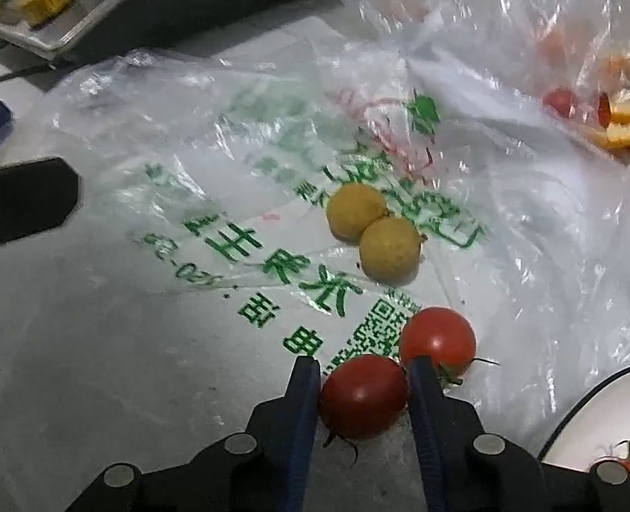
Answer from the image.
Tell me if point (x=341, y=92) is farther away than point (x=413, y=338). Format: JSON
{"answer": true}

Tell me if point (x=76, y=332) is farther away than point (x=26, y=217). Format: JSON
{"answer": true}

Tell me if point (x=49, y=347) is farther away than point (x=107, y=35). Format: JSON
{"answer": false}

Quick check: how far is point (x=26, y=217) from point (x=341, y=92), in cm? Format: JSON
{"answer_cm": 16.9}

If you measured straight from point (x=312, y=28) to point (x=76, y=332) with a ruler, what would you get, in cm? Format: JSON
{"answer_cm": 31.9}

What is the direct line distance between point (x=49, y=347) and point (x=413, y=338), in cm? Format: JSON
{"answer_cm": 14.1}

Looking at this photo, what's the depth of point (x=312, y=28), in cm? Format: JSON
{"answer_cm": 33.6}

